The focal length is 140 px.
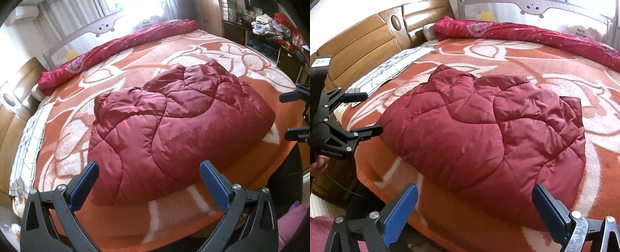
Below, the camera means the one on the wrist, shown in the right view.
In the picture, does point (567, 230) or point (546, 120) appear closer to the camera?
point (567, 230)

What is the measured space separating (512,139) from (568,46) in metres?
1.021

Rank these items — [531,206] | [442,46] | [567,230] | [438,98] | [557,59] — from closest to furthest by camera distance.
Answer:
[567,230] < [531,206] < [438,98] < [557,59] < [442,46]

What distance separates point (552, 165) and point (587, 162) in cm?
14.6

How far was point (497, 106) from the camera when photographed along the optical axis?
0.887 ft

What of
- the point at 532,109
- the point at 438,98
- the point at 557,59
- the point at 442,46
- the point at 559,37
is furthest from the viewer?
the point at 442,46

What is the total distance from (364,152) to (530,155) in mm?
503

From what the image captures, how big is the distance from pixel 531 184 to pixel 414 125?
0.237 meters

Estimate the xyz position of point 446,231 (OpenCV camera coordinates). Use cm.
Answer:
(-4.3, 21.9, 24.2)

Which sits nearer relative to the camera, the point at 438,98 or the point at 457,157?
the point at 457,157

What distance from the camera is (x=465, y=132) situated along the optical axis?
0.238 metres

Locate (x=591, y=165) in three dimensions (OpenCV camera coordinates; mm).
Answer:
(288, 80, 224)

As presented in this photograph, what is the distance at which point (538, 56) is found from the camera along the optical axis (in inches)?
26.21

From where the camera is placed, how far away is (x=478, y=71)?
613mm

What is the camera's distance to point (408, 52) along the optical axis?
0.981m

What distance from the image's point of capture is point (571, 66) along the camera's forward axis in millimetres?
568

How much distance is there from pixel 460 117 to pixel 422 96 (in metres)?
0.153

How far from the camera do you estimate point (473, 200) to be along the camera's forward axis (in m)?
0.203

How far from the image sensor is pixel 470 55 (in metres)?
0.780

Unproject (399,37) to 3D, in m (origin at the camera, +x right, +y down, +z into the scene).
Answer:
(-0.634, -0.875, 1.101)

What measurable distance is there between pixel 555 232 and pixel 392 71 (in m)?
1.019

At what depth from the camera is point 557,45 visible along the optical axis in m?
0.756

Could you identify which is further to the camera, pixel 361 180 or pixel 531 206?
pixel 361 180
